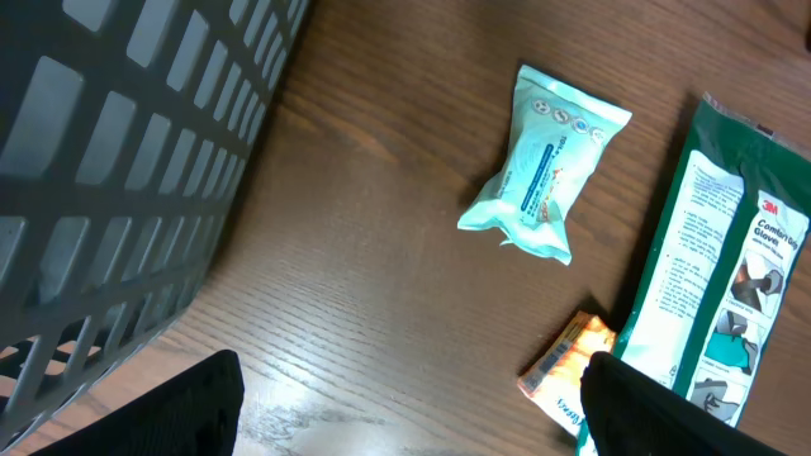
Input: To get my fingers lined up with the teal packet at <567, 124>, which way and how far do I move sideways? Answer in cm. Round it.
Output: 11 cm to the right.
Input: Tell me how far the end effector's fingertips are from the grey basket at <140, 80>. Answer in cm. Round it.
Output: 11 cm.
Input: To get the teal packet at <567, 124> straight ahead of the gripper, up or down in its camera view?
Output: Up.
Input: How much more forward travel do the fingers need to be level with the teal packet at <567, 124>? Answer in cm. Round it.
Output: 22 cm.
